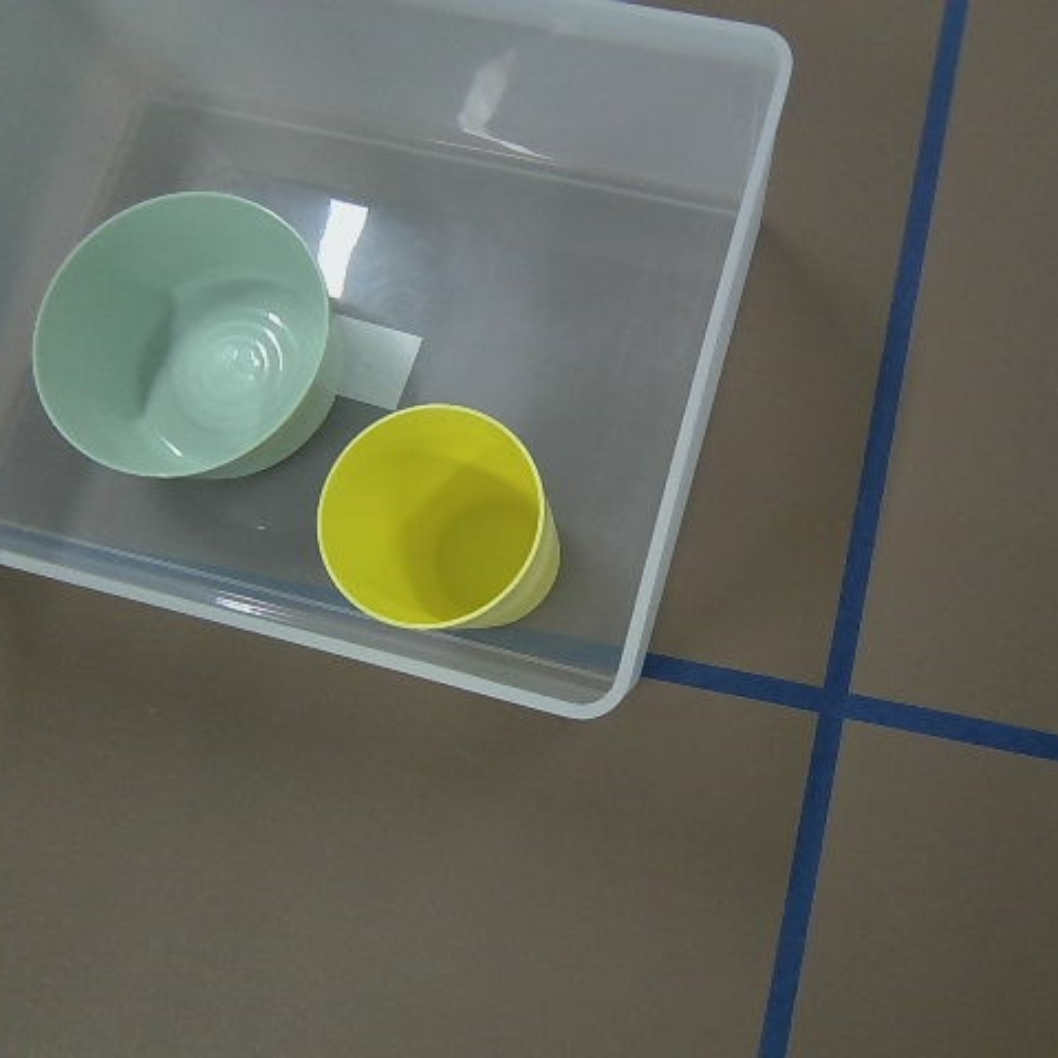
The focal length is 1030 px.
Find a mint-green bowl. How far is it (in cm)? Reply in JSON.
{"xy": [181, 340], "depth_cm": 45.5}
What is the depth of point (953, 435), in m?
0.423
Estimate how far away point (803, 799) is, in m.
0.397
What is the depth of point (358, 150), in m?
0.468
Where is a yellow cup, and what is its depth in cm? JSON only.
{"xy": [437, 530], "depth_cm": 42.2}
